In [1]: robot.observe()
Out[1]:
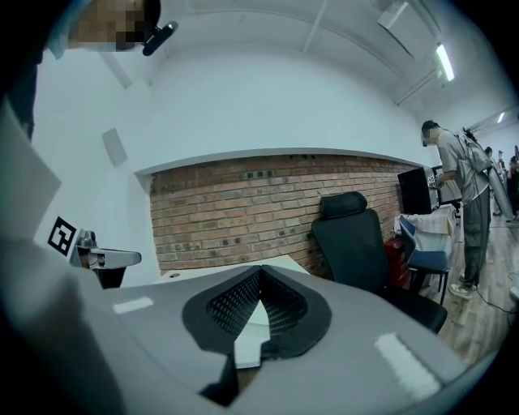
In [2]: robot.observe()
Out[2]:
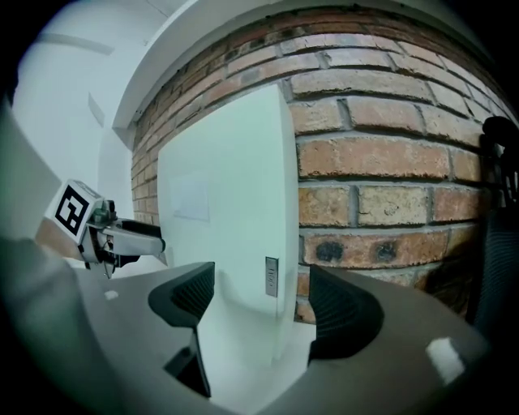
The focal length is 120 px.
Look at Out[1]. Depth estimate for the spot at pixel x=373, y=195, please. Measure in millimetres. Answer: 946mm
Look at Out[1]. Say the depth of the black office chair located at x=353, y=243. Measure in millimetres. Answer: 639mm
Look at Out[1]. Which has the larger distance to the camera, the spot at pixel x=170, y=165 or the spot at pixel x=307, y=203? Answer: the spot at pixel x=307, y=203
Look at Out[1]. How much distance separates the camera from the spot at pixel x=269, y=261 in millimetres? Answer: 694mm
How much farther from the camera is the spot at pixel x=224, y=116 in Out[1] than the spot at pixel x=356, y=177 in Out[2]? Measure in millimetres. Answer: 539mm
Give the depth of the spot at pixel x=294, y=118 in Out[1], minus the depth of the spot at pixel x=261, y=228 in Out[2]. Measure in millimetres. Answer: 640mm
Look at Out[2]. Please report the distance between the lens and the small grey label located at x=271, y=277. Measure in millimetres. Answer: 98mm
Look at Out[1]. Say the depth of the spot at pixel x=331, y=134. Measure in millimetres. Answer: 768mm
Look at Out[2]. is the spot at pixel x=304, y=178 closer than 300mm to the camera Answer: yes
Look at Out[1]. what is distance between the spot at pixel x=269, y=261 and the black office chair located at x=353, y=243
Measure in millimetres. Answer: 532mm
